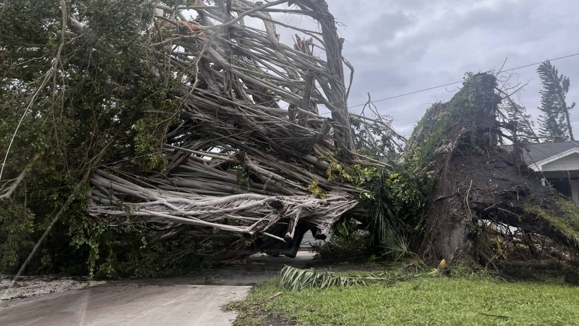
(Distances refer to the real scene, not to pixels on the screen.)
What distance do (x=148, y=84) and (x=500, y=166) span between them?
23.2 feet

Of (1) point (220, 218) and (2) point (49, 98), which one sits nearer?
(2) point (49, 98)

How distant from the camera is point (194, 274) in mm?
9430

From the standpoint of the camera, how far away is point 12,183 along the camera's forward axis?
6781 millimetres

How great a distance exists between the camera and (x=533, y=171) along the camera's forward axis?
8.13 meters

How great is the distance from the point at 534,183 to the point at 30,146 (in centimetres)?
882

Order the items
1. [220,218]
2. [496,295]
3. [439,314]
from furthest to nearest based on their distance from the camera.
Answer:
[220,218], [496,295], [439,314]

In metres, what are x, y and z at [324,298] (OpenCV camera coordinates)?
(0.49, 1.90, 5.71)

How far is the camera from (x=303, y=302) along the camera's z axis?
561cm

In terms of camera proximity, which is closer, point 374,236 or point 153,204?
point 153,204

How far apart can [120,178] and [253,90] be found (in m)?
3.63

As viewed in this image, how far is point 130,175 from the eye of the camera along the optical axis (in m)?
8.30

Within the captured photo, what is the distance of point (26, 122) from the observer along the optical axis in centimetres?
579

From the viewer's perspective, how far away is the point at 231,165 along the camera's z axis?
9.60 metres

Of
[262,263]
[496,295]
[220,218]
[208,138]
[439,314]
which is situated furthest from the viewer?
[262,263]

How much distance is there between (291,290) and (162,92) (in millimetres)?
4101

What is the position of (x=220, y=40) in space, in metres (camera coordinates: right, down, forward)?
(-1.51, -2.69, 8.97)

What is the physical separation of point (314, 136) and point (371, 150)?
224 cm

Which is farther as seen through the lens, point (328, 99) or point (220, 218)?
point (328, 99)

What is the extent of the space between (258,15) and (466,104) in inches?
191

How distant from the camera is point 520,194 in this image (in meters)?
7.63

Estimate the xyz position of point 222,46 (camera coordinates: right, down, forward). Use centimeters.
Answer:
(-151, -262, 920)

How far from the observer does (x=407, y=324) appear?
4.38 metres
